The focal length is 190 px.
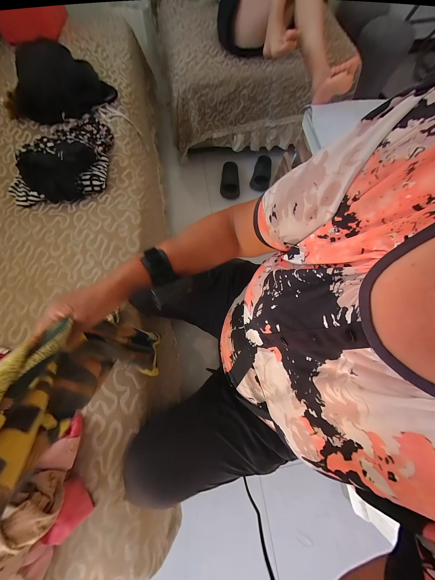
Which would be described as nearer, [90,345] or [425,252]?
[425,252]

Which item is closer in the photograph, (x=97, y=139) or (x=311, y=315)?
(x=311, y=315)

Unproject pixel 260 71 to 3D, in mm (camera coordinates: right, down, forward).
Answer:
(156, -799, 683)

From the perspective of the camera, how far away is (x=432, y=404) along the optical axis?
5.29 inches

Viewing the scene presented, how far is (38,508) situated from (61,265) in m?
0.461

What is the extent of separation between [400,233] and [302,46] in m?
0.874

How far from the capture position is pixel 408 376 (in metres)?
0.146

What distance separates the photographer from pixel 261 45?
0.632 metres

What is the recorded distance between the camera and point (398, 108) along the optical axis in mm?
147

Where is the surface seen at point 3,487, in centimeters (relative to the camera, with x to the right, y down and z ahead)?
(-12.6, 11.7, 11.0)

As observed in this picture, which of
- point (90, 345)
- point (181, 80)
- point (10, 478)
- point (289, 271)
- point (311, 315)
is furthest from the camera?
point (181, 80)

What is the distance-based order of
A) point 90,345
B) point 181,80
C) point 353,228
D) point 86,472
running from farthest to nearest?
point 181,80 → point 86,472 → point 90,345 → point 353,228

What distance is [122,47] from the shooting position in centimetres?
76.1

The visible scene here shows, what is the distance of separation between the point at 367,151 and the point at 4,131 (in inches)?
40.66

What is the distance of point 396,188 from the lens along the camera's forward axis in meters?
0.152

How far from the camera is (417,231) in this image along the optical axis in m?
0.144

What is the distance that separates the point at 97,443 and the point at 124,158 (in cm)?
78.1

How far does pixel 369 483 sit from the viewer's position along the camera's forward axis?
0.565 ft

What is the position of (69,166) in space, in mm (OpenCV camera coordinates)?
(-401, -334, 505)

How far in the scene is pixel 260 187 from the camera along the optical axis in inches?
39.89

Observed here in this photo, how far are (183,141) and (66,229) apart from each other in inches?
29.17

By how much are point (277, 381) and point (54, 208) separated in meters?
0.728

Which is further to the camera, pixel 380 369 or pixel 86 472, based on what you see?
pixel 86 472
